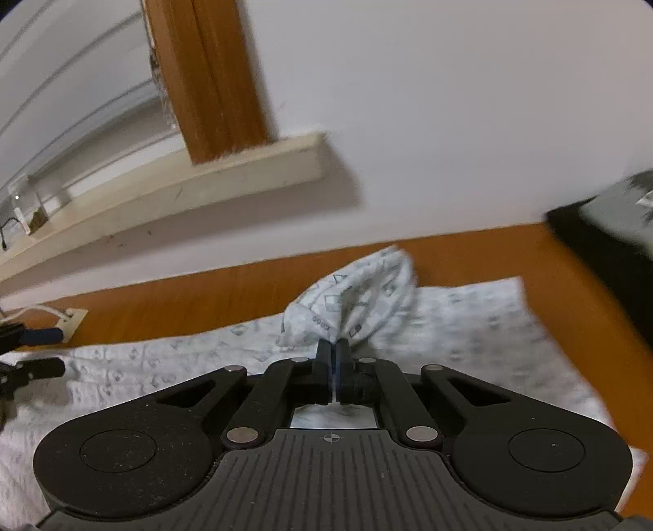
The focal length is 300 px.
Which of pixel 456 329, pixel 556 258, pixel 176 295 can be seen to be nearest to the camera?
pixel 456 329

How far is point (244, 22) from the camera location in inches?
6.18

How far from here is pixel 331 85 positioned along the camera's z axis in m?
0.197

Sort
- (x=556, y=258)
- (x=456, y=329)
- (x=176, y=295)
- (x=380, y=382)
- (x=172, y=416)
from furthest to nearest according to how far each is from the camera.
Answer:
(x=176, y=295)
(x=556, y=258)
(x=456, y=329)
(x=380, y=382)
(x=172, y=416)

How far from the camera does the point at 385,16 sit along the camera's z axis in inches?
6.30

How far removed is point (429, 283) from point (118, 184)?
349 millimetres

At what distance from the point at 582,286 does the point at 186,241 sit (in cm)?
37.5

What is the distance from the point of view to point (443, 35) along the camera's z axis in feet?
0.549

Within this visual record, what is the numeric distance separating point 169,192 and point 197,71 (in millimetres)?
97

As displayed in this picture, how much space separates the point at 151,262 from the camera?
11.81 inches

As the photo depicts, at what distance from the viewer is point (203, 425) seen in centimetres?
5.9

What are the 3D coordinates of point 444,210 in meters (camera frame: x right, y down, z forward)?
(0.103, -0.059, 0.268)

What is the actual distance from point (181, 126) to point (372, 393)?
231 mm

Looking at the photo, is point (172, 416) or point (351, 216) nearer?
point (172, 416)

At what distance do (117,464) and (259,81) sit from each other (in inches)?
9.23

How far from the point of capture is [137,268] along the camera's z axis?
30.5cm

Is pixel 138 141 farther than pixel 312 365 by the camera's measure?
Yes

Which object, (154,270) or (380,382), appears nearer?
(380,382)

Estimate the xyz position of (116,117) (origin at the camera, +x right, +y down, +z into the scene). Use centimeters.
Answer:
(-24.4, -17.7, 24.7)

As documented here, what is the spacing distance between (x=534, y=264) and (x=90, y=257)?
484 millimetres

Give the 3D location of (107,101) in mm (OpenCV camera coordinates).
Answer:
(-259, -197, 236)

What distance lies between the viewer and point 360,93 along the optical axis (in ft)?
0.660

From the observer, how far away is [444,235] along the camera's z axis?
0.283 meters
